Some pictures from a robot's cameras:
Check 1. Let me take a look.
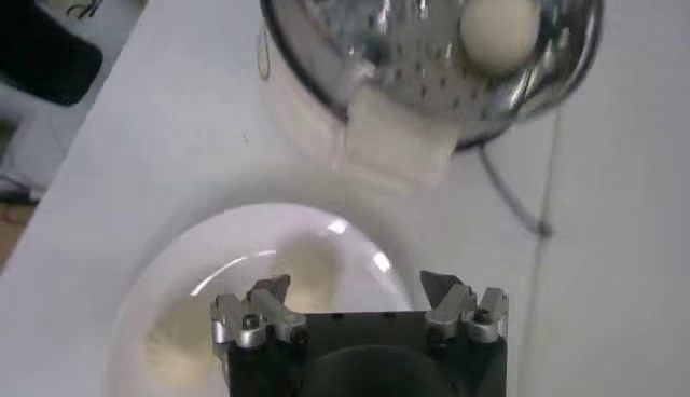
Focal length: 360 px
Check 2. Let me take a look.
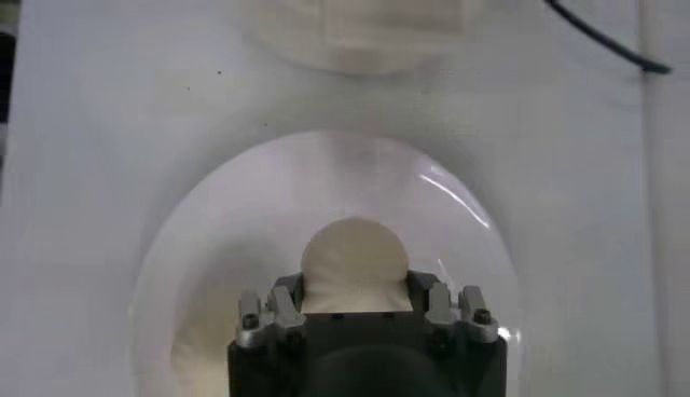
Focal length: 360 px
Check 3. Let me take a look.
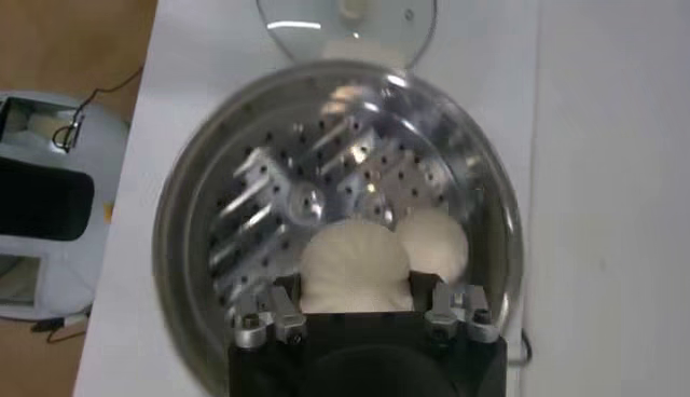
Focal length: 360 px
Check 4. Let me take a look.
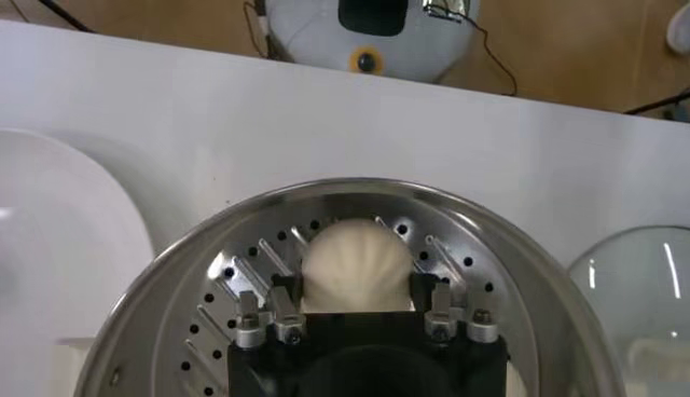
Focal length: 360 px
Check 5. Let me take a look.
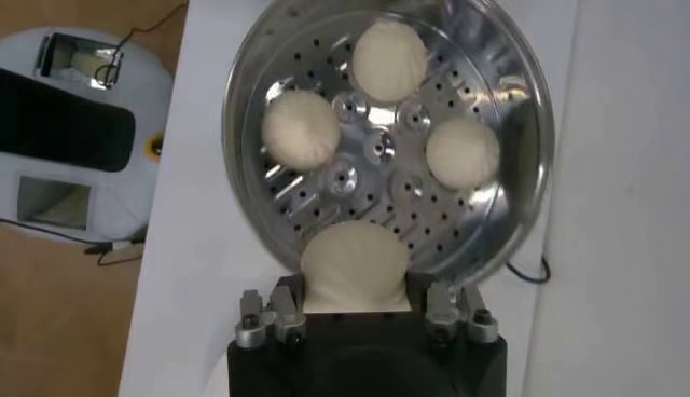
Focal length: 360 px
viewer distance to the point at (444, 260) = 38.0 cm.
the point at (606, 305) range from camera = 56.8 cm.
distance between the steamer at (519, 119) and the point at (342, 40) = 19.9 cm.
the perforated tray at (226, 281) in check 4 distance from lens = 25.1 cm.
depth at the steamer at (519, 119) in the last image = 36.0 cm.
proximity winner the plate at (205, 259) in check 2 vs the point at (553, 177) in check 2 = The plate at (205, 259) in check 2.
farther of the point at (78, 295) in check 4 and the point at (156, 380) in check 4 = The point at (78, 295) in check 4.
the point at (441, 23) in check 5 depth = 35.8 cm.
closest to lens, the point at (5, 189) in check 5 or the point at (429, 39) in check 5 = The point at (429, 39) in check 5.
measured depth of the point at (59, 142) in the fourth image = 35.9 cm.
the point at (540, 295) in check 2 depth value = 34.1 cm.
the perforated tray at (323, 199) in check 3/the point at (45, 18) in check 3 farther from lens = The point at (45, 18) in check 3.
